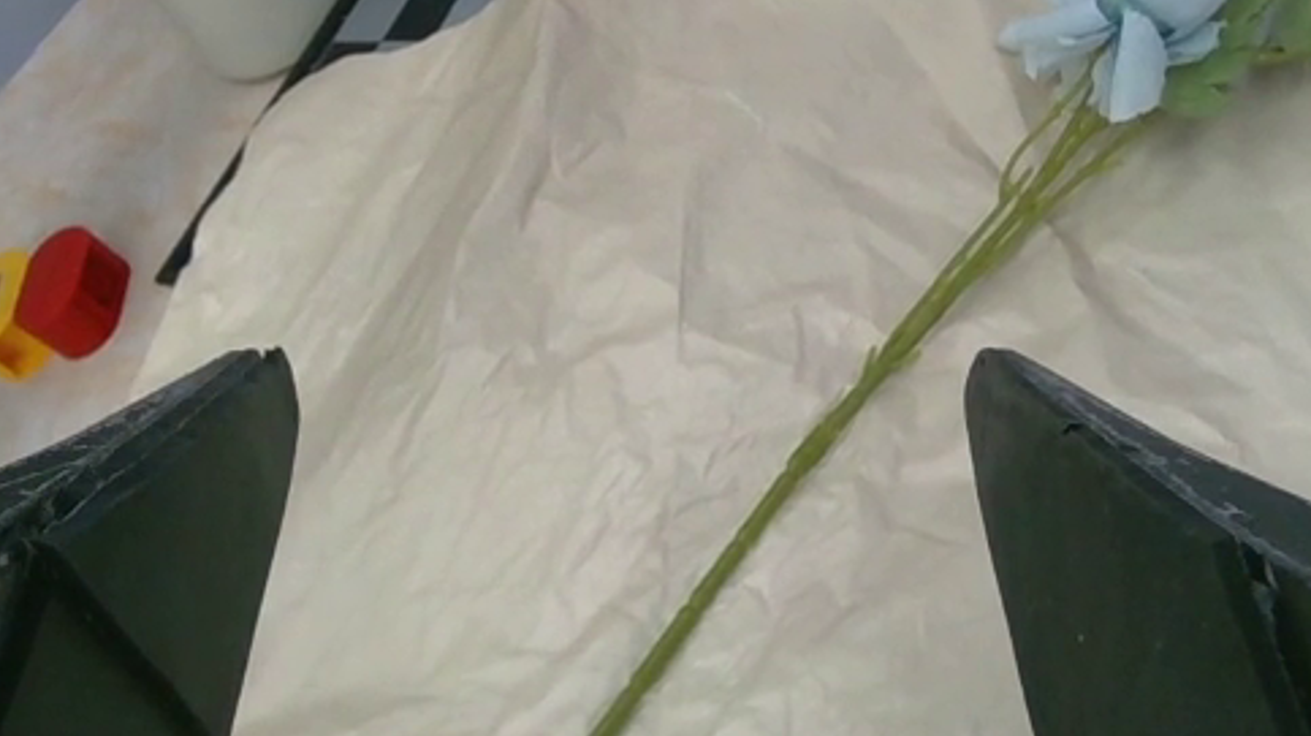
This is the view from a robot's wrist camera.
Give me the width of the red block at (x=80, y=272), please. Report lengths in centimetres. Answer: Around 5.4 cm, I'd say.
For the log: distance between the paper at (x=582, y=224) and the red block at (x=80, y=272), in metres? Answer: approx 0.286 m
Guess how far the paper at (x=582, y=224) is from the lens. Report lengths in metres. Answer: Approximately 0.452 m.
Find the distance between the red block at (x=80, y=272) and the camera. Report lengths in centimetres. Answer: Maybe 57.8 cm.
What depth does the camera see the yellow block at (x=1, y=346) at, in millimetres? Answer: I'd estimate 578 mm.
